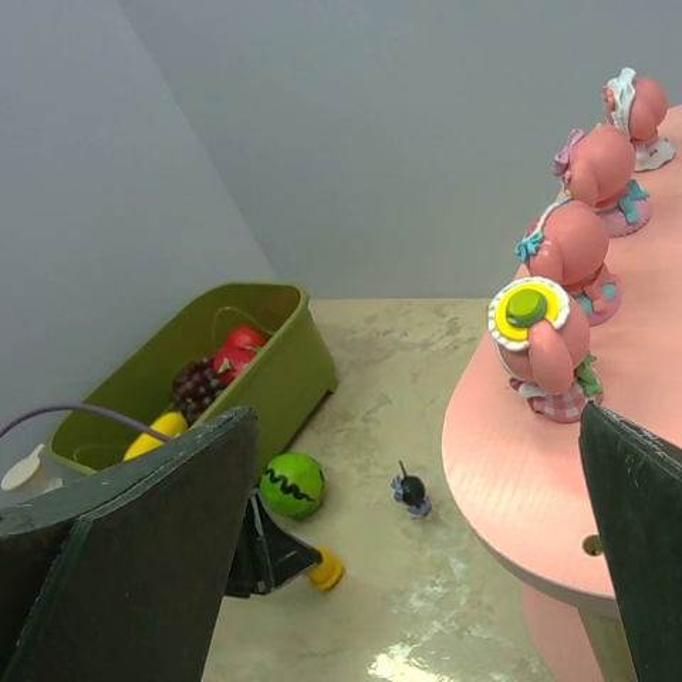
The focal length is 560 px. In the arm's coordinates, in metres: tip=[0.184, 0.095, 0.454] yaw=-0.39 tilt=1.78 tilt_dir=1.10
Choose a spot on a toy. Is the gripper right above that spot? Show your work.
Toy: at (634, 100)
Spot straight below the gripper: (498, 578)
Gap right in the image ≈ 0.131 m
Gap up in the image ≈ 0.254 m
Image right, in the arm's axes = (cos(yaw), sin(yaw)) = (cos(-0.39), sin(-0.39)) = (0.925, -0.380)
Image up, in the arm's axes = (-sin(yaw), cos(yaw)) = (0.380, 0.925)
Move = gap right × image right + gap up × image up = 0.131 × (0.925, -0.380) + 0.254 × (0.380, 0.925) = (0.218, 0.185) m
New position = tip + move = (0.184, 0.095) + (0.218, 0.185) = (0.402, 0.280) m
Distance to move = √(0.218² + 0.185²) = 0.286 m
Lined up (within 0.02 m)? 0.286 ≥ 0.02, so no
